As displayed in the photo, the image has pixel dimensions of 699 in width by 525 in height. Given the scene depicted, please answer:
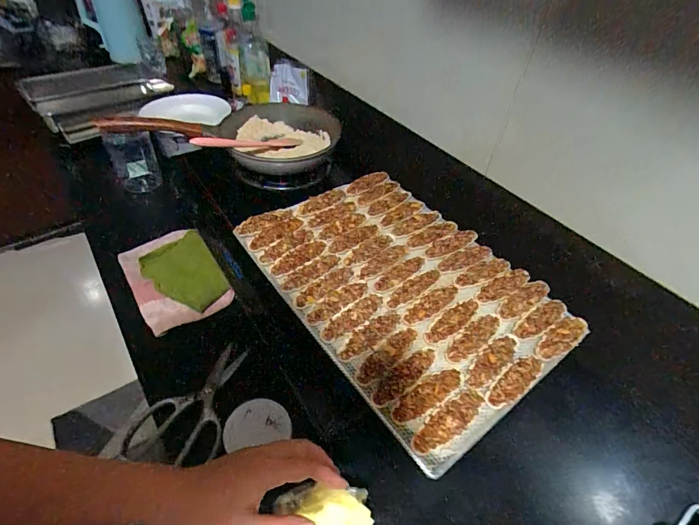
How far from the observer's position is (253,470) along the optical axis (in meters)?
0.358

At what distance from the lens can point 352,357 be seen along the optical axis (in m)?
0.481

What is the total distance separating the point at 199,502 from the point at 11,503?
0.452ft

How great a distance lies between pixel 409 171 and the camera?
76.5 cm

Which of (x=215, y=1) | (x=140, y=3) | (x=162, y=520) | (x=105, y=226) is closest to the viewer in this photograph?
(x=162, y=520)

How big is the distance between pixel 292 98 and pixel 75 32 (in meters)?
1.373

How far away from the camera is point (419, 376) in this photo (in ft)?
1.514

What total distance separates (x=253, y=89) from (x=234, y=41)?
0.230 metres

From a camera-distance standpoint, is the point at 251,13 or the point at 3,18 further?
the point at 3,18

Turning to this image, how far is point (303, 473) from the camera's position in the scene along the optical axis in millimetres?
357

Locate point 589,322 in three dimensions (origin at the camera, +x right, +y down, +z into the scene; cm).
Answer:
(35.5, 8.9, 57.4)

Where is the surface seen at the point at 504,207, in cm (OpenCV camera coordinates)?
(24.9, -8.8, 62.6)

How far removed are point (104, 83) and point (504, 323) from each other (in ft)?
4.996

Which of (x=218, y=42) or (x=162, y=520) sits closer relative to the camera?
(x=162, y=520)

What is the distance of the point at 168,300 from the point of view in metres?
0.682

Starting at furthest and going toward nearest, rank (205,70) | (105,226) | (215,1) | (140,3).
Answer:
1. (140,3)
2. (205,70)
3. (215,1)
4. (105,226)

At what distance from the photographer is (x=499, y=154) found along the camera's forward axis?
86.2 cm

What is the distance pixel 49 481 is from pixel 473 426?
0.400 m

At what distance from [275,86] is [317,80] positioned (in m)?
0.168

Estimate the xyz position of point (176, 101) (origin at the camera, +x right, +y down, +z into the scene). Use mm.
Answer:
(-476, -443, 1071)

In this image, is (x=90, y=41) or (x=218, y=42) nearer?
(x=218, y=42)

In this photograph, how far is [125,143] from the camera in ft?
3.014

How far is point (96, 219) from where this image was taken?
1.116m
